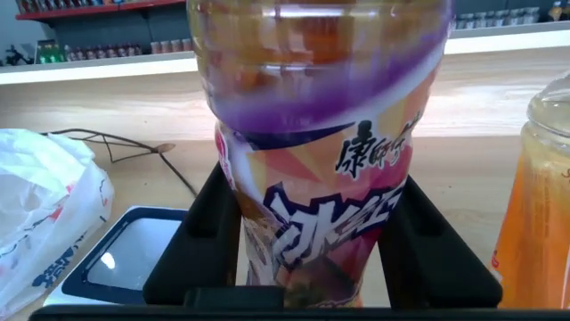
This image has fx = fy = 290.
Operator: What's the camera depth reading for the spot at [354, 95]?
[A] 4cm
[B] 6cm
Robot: B
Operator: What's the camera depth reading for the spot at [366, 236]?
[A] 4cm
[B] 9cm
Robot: B
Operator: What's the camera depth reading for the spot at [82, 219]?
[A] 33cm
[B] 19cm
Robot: A
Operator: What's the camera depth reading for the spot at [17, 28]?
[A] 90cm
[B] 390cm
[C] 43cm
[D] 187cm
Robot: D
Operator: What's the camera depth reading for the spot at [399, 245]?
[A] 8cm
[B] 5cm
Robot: A
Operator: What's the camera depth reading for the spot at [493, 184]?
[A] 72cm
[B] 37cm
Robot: B
